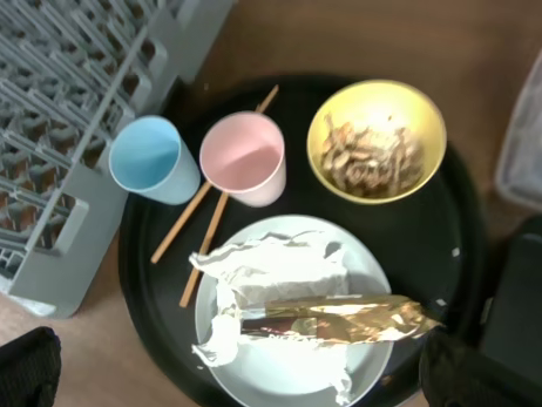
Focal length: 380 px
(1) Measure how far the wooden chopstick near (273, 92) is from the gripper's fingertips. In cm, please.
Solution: 38.4 centimetres
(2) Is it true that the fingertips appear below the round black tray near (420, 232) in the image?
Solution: yes
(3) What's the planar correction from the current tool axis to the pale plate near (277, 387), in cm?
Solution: right by 3.5 centimetres, down by 22.6 centimetres
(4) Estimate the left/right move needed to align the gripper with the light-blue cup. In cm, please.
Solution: left by 9.3 centimetres
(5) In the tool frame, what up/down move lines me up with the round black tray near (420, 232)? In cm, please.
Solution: down by 9.9 centimetres
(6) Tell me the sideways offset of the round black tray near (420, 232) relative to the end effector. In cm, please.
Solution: right by 17.2 centimetres
